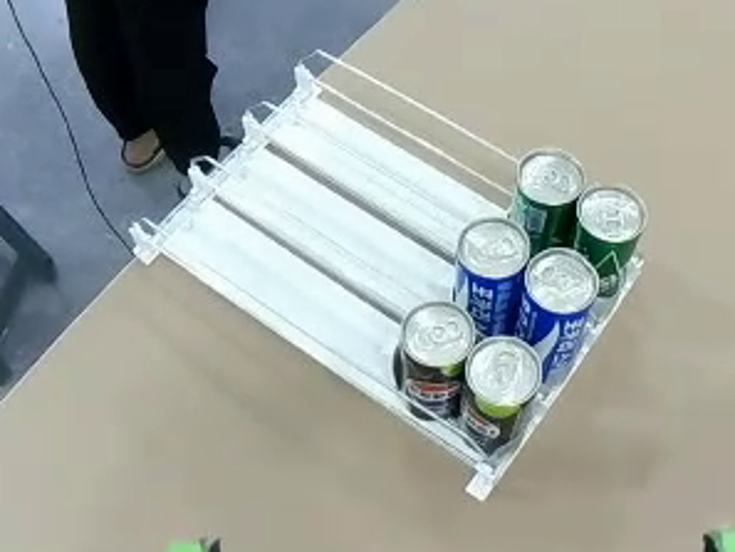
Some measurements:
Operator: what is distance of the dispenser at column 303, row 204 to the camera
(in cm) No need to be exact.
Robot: 81
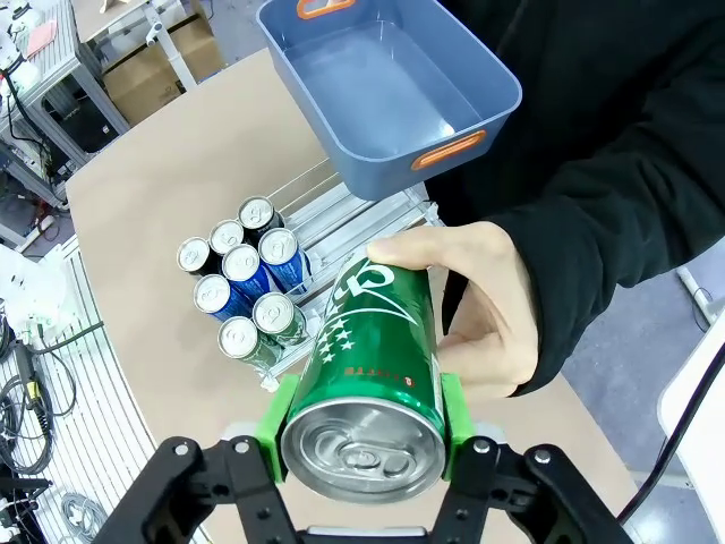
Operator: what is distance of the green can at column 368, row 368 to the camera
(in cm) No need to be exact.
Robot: 14
